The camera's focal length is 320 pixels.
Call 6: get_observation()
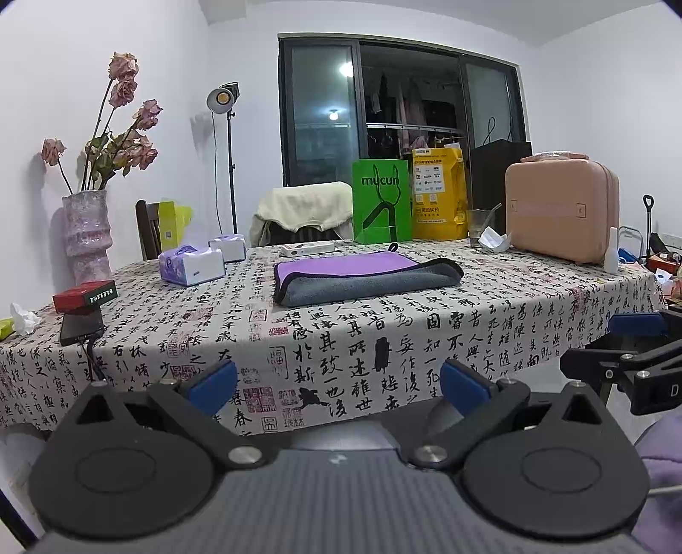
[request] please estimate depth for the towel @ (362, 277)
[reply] 18.5 inches
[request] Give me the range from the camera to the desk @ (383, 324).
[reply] 14.1 inches
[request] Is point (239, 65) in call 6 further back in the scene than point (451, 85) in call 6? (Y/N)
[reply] N
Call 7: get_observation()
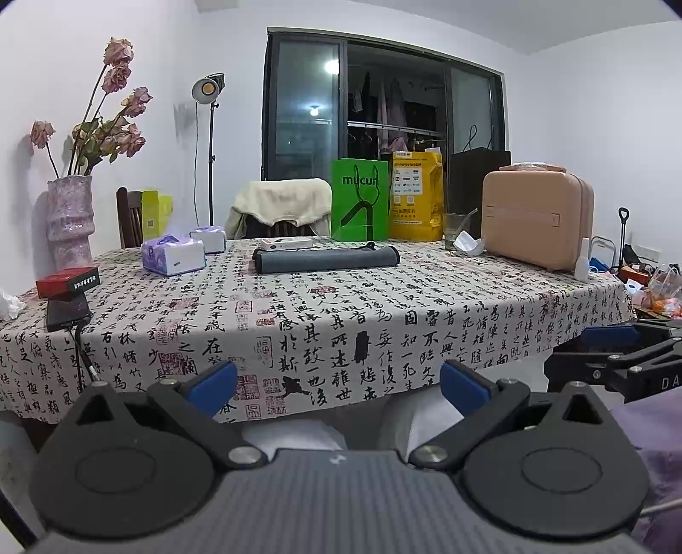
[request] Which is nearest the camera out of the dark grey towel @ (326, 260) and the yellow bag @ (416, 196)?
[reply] The dark grey towel
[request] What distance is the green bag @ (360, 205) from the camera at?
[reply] 39.5 inches
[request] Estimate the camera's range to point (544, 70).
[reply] 92.4 inches
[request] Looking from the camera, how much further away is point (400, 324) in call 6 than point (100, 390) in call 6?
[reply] 11.4 inches
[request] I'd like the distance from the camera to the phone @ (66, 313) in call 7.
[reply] 13.0 inches
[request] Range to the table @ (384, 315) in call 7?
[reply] 15.4 inches
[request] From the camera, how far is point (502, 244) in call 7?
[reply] 30.2 inches
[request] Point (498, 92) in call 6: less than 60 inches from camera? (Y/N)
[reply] N
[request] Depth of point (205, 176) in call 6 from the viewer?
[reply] 74.2 inches
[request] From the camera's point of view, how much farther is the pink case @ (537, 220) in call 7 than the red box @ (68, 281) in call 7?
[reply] 9.0 inches
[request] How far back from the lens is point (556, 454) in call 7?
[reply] 1.9 inches
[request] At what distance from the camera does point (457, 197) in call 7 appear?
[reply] 41.3 inches
